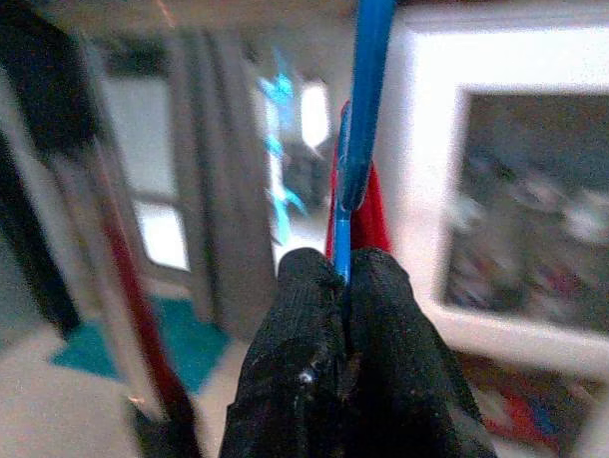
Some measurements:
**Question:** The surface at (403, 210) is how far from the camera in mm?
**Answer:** Depth: 494 mm.

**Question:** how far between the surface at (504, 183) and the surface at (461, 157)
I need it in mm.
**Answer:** Around 74 mm.

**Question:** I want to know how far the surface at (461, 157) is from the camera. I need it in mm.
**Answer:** Roughly 450 mm from the viewpoint.

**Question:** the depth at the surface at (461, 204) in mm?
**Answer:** Depth: 476 mm.

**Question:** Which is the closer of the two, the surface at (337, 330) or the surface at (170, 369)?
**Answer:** That would be the surface at (337, 330).

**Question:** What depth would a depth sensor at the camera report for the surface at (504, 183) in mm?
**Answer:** Roughly 479 mm from the viewpoint.

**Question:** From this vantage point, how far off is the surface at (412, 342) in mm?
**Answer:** Roughly 64 mm.

